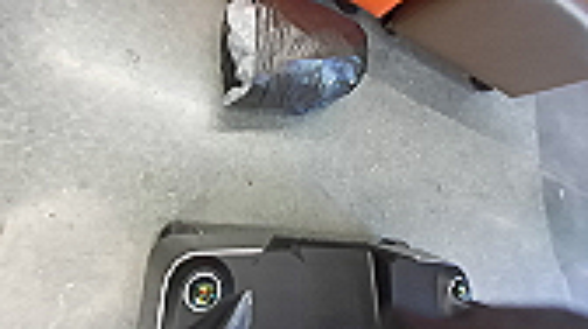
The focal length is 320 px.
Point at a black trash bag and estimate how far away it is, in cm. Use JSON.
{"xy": [295, 47], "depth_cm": 63.5}
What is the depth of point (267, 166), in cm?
85.2
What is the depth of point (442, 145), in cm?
116.9
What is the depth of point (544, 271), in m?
1.364
